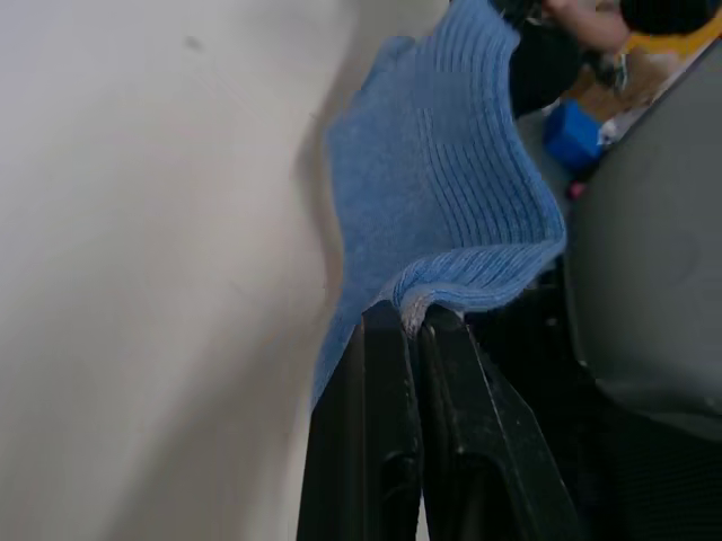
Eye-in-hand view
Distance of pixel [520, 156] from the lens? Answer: Its depth is about 11.4 cm.
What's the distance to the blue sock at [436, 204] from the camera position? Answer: 13.2 cm from the camera.
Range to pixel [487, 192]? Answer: I'd estimate 11.7 cm.
